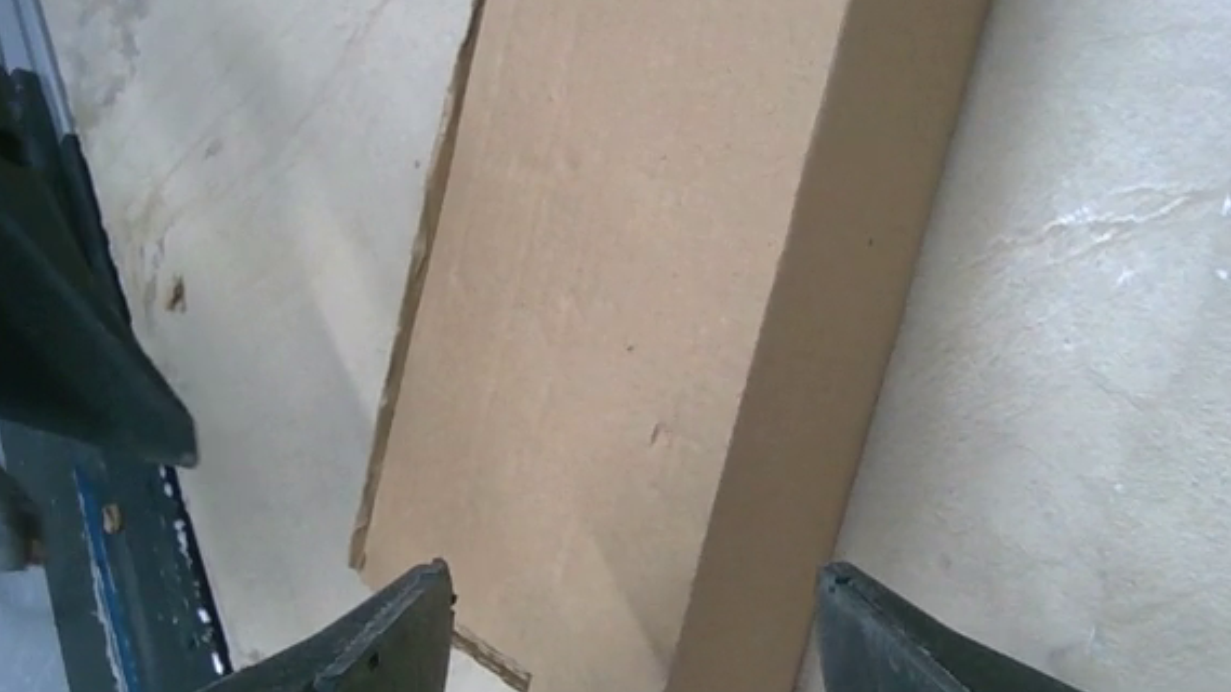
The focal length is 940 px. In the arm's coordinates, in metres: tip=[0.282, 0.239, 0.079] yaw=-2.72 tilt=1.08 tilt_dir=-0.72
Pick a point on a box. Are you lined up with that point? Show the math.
Box: at (734, 9)
Spot straight below the gripper: (696, 552)
Error right in the picture ≈ 0.011 m
Error up in the picture ≈ 0.095 m
Picture right, in the arm's axes = (cos(yaw), sin(yaw)) = (cos(-2.72), sin(-2.72)) = (-0.912, -0.409)
Picture up, in the arm's axes = (-sin(yaw), cos(yaw)) = (0.409, -0.912)
Move = error right × picture right + error up × picture up = 0.011 × (-0.912, -0.409) + 0.095 × (0.409, -0.912) = (0.029, -0.091) m
Target = tip + move = (0.282, 0.239) + (0.029, -0.091) = (0.311, 0.148) m
Distance to move = √(0.029² + (-0.091)²) = 0.096 m
Lined up (within 0.02 m)? 0.096 ≥ 0.02, so no
